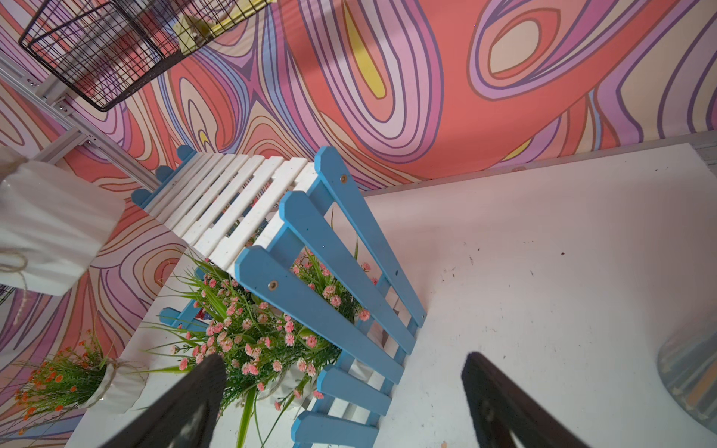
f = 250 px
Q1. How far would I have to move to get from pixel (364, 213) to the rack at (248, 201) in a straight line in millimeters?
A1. 101 millimetres

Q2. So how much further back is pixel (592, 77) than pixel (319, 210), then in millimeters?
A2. 167 millimetres

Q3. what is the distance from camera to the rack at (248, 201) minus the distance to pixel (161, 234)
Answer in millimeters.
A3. -585 millimetres

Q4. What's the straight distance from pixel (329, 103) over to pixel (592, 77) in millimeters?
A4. 399 millimetres

